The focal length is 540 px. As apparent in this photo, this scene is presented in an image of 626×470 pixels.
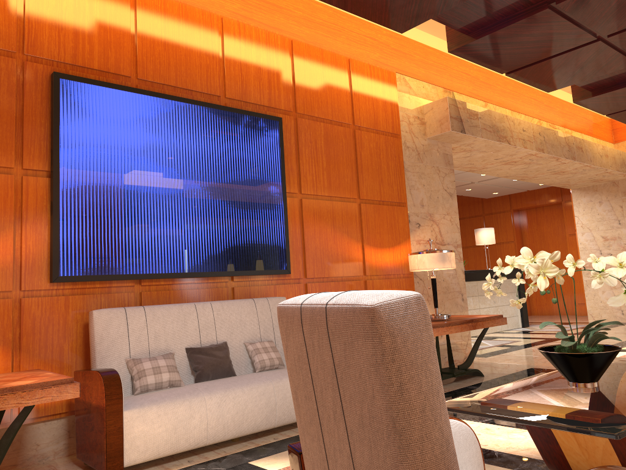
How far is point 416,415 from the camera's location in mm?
914

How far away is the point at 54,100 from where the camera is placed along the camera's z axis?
12.2ft

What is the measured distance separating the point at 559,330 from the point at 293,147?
6.83 meters

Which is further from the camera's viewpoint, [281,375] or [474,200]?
[474,200]

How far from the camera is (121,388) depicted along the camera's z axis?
3.08 metres

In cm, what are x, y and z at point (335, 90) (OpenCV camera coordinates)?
(24, -129, 567)

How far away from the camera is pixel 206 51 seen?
15.4 feet

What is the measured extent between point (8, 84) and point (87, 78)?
511mm

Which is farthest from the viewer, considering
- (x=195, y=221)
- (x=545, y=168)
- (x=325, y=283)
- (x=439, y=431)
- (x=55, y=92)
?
(x=545, y=168)

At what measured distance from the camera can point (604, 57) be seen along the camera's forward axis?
19.4 feet

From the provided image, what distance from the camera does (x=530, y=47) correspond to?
5.53 meters

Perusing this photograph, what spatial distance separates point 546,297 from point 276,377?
37.2 ft

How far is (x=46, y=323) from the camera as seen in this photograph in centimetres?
354

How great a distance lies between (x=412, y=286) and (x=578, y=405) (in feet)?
13.2

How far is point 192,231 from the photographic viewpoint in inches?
168

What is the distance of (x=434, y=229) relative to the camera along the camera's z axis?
652cm

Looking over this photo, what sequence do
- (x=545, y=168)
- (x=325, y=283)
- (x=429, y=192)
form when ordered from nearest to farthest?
(x=325, y=283) < (x=429, y=192) < (x=545, y=168)

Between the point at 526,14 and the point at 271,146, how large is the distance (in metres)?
2.59

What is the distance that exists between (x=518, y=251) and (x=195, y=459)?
12.0 m

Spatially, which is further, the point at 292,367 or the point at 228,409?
the point at 228,409

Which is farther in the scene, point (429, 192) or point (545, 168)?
point (545, 168)

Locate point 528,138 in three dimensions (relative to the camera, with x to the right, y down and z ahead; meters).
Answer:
(3.05, -1.07, 7.67)

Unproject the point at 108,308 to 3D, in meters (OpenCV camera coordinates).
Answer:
(-1.36, 0.63, 3.60)
